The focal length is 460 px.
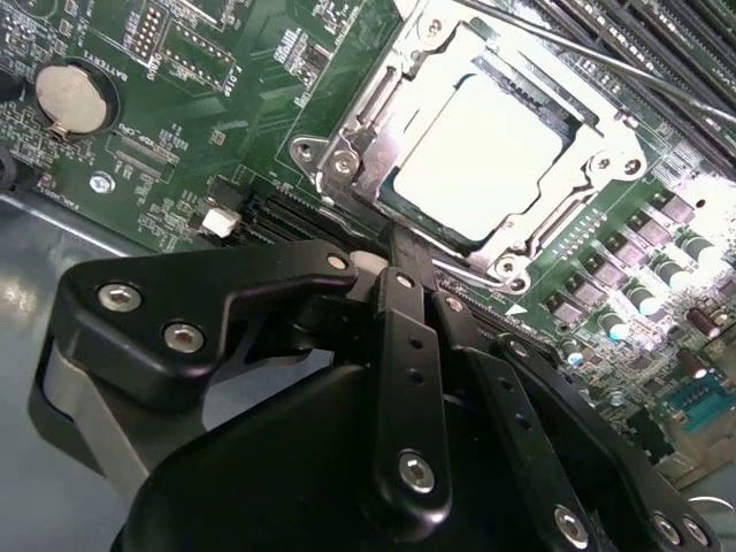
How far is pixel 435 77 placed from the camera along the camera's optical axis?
133 mm

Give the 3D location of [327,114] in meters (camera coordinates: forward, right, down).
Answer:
(0.145, -0.012, -0.051)

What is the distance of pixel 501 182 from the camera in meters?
0.149

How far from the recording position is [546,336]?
7.57 inches

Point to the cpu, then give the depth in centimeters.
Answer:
(481, 151), 14.3 centimeters

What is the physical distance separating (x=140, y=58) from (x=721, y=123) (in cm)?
18.3

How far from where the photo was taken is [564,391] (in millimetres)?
107

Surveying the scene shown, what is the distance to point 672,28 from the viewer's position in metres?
0.131

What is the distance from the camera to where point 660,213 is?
0.526ft

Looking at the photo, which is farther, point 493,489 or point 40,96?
point 40,96

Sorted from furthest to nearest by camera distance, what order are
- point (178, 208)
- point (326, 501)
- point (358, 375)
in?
point (178, 208), point (358, 375), point (326, 501)

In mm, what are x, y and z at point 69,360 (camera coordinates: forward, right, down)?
(69, -45, 13)

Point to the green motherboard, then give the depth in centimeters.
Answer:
[219, 127], 14.6 centimeters

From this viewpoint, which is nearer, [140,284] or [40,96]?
[140,284]

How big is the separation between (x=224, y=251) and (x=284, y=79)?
0.070 metres

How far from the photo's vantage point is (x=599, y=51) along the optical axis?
0.134 m

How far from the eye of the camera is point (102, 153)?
15.0 cm

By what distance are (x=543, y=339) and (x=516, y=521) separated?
0.455ft

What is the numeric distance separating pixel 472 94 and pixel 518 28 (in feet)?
0.073
